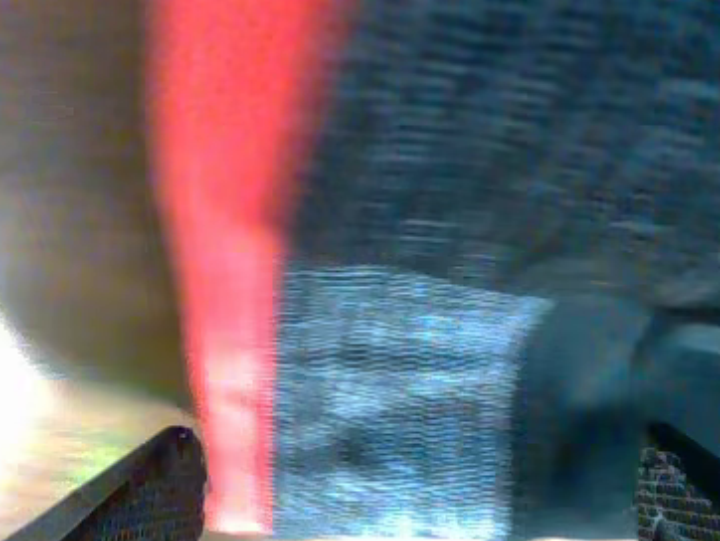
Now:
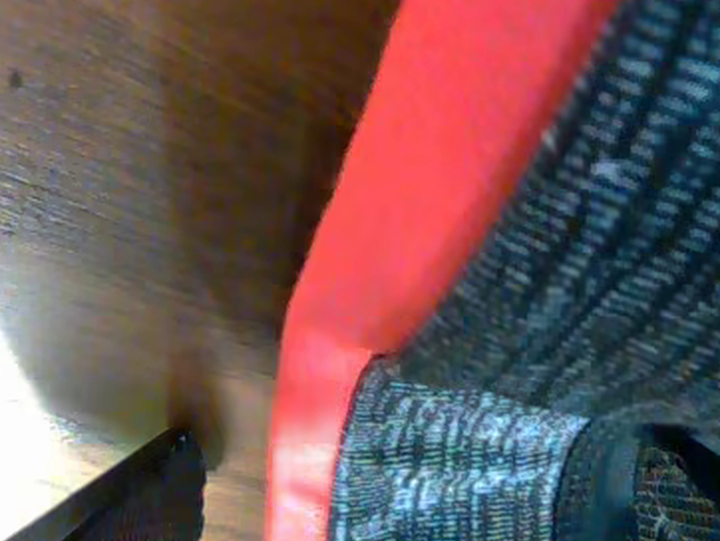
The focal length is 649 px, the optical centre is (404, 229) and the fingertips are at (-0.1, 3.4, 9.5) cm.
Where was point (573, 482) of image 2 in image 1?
[524, 383]
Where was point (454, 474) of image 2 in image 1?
[395, 377]
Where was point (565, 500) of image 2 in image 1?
[518, 401]
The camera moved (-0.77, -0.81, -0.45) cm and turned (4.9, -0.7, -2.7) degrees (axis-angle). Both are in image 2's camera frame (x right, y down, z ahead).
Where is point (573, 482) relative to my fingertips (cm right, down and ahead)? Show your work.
In image 1: (524, 383)
Lens distortion: small
Corrected for the turn = (524, 383) rotated by (-4.9, 0.7, 2.7) degrees = (526, 449)
Shift in x = 526 − 573 = -47 px
Pixels from centre = 526 − 404 = 122 px
Depth = (focal length × move right − pixels from centre × move ahead) / shift = (649 × (-0.77) − 122 × (-0.45)) / (-47) = (-499.73 − (-54.9)) / (-47) = -444.83 / (-47) = 9.5 cm
Right of the camera = (x − centre x) × depth / focal length = (573 − 404) × 9.5 / 649 = 2.5 cm
Down from the camera = (y − centre y) × depth / focal length = (482 − 229) × 9.5 / 649 = 3.7 cm
Offset = (right, down, depth) − fingertips = (2.5, 3.7, 9.5) − (-0.1, 3.4, 9.5) = (2.6, 0.3, 0.0) cm
Between the fingers? maybe
